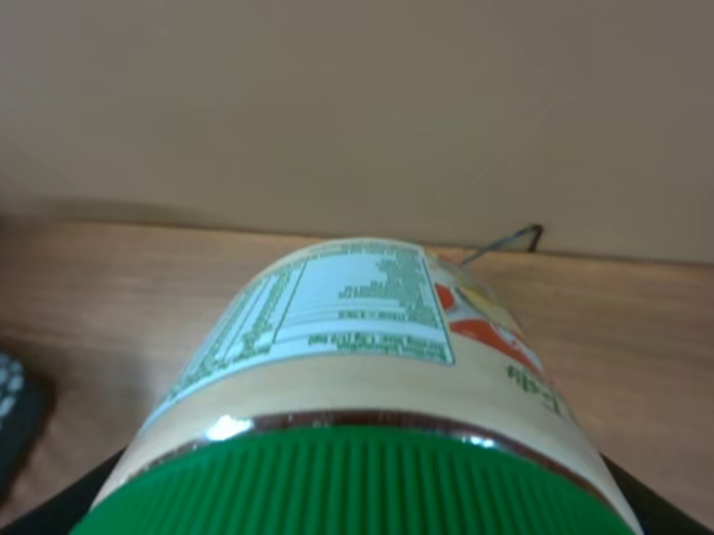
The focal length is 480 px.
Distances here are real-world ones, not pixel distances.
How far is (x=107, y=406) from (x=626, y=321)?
58.6 cm

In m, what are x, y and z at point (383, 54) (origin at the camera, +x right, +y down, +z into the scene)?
(0.020, -0.161, 0.362)

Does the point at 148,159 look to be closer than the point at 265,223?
Yes

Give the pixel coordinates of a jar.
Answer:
[354, 335]

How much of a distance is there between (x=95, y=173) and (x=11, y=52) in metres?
0.186

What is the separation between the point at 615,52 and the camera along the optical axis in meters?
0.313

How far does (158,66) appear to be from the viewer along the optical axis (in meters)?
0.435

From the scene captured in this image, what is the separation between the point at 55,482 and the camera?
1.774 ft

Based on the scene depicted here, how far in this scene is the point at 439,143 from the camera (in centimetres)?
42.8

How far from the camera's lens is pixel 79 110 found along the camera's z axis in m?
0.522

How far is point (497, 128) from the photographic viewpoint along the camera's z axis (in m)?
0.395

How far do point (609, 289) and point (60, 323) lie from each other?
0.697 meters

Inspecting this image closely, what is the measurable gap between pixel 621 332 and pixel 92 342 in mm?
630

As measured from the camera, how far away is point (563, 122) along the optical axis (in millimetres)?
373

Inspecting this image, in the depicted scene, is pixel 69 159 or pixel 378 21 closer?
pixel 378 21

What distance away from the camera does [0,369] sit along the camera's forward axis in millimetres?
547

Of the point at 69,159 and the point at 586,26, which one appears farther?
the point at 69,159

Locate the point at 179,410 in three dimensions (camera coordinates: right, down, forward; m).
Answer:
(-0.027, 0.022, 0.074)
